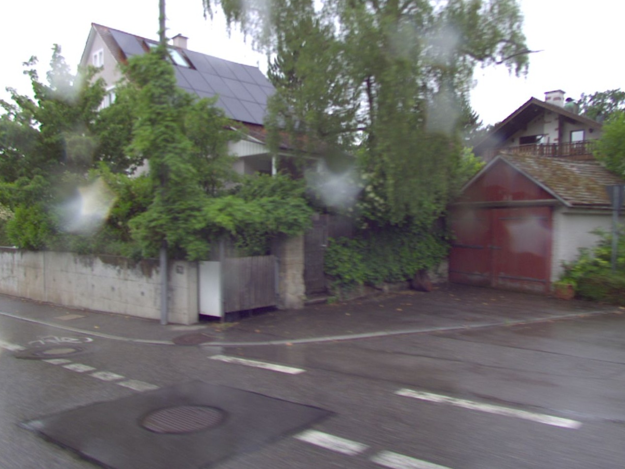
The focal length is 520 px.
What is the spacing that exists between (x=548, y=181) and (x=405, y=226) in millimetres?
3816

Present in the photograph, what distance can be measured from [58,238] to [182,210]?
499 centimetres

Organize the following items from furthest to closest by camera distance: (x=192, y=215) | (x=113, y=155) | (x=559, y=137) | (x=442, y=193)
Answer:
(x=559, y=137) > (x=113, y=155) > (x=442, y=193) > (x=192, y=215)

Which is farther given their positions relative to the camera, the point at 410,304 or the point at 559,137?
the point at 559,137

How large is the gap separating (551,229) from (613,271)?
1.69m

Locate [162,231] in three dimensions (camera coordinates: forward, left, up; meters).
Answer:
(9.62, 2.83, 0.05)

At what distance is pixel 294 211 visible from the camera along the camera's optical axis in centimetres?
1017

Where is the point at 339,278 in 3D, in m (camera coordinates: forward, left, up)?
(11.61, -0.58, -0.95)

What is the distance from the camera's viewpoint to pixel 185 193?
31.4 feet

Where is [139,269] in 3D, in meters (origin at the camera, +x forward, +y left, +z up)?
(10.72, 3.67, -0.73)

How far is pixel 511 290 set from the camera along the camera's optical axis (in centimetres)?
1449

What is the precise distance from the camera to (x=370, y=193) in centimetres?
1208

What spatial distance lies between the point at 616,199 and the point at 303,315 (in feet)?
32.0

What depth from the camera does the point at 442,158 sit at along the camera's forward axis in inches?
476

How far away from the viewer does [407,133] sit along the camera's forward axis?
34.4ft

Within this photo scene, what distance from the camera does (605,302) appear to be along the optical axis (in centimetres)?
1262

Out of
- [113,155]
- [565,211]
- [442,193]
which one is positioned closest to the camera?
[442,193]

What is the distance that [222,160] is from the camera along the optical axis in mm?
16564

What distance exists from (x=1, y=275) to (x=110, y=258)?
7743 mm

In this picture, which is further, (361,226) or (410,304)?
(361,226)

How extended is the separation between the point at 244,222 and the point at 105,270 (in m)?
4.25

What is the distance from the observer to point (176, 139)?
934 centimetres

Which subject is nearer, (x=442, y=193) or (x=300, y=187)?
(x=442, y=193)
